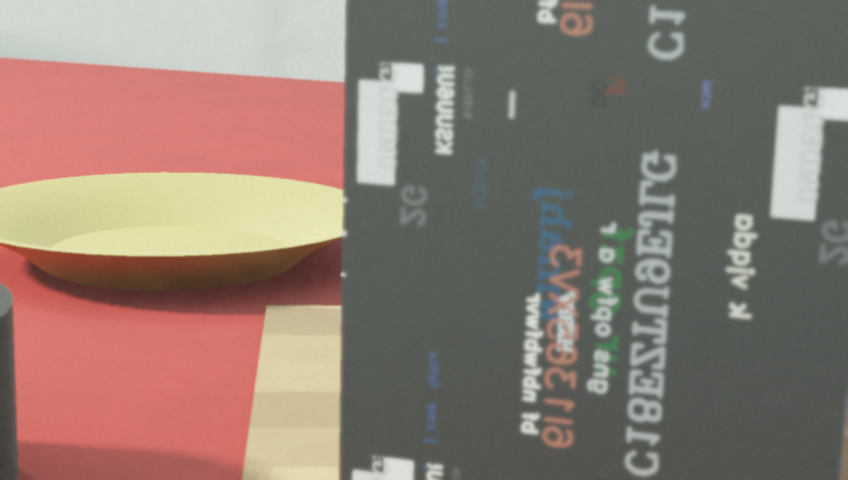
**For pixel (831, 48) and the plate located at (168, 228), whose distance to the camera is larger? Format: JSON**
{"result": "plate located at (168, 228)"}

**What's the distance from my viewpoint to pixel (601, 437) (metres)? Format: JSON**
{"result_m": 0.300}

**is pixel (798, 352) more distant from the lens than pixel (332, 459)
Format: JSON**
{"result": false}

